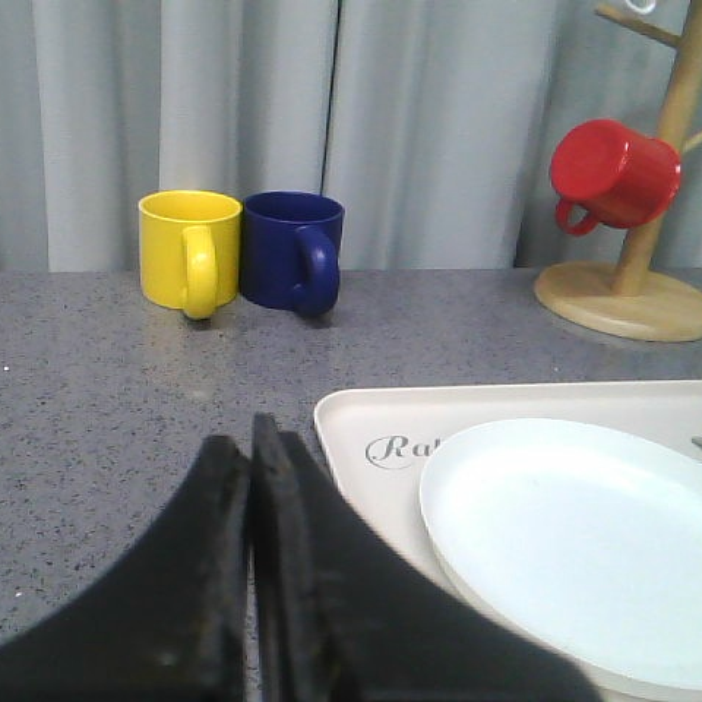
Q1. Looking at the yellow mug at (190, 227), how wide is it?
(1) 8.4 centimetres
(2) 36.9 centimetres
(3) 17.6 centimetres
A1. 1

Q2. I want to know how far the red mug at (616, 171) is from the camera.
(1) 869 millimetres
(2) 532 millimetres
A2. 2

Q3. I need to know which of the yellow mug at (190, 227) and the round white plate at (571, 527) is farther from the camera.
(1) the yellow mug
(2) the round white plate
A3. 1

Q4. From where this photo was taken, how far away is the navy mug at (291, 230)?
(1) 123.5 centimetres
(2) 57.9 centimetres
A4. 2

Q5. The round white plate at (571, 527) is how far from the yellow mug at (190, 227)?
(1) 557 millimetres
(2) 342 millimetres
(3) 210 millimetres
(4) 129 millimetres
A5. 2

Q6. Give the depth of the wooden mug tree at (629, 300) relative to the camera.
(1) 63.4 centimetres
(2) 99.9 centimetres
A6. 1

